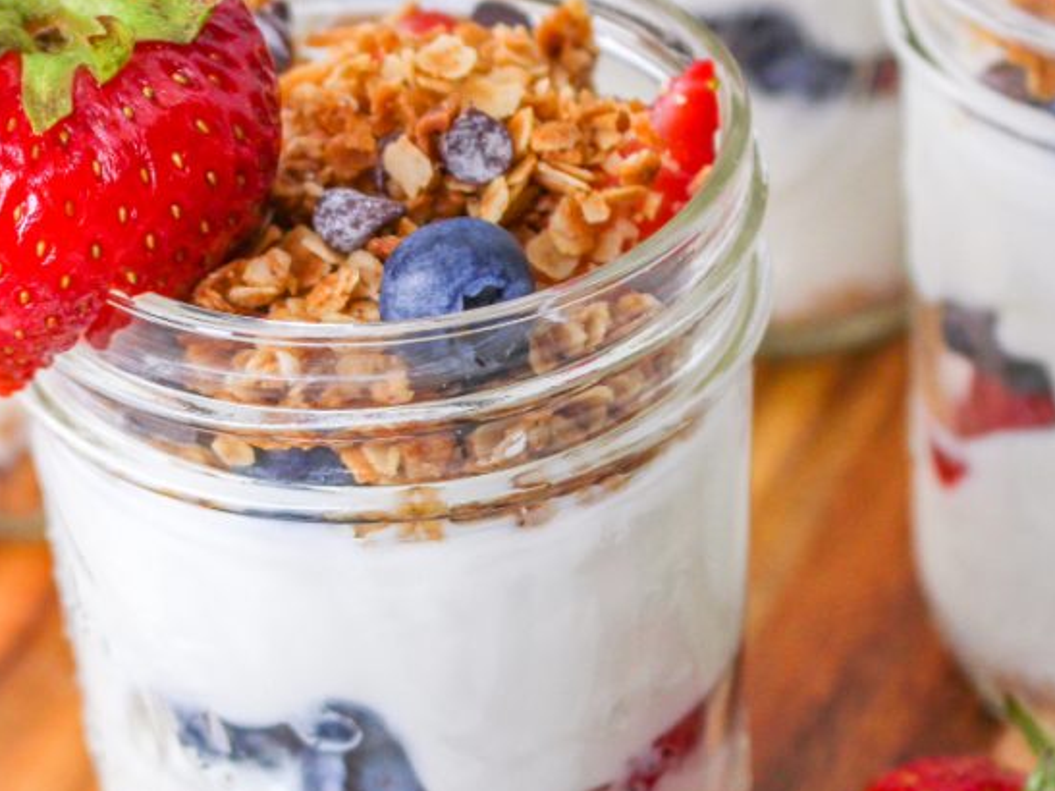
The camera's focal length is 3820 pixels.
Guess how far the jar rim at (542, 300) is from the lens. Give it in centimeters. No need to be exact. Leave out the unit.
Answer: 36
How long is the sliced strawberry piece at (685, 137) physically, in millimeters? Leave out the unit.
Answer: 18
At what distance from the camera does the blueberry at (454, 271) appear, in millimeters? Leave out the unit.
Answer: 364
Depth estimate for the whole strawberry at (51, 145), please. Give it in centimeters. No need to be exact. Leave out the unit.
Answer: 36
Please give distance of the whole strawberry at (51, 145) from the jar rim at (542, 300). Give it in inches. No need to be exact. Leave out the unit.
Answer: 2
